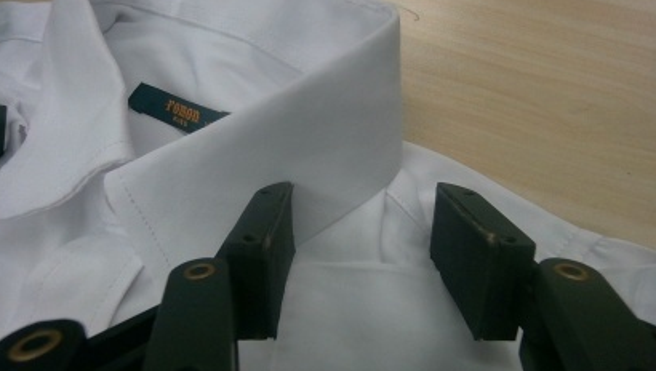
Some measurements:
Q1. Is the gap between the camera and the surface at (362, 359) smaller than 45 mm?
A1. No.

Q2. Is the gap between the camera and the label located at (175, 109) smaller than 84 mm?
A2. No.

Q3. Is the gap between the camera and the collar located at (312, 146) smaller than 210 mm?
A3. Yes.

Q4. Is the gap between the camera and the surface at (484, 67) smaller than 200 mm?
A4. Yes.

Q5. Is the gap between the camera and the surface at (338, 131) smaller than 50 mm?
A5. No.

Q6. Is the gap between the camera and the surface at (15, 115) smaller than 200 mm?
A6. Yes.

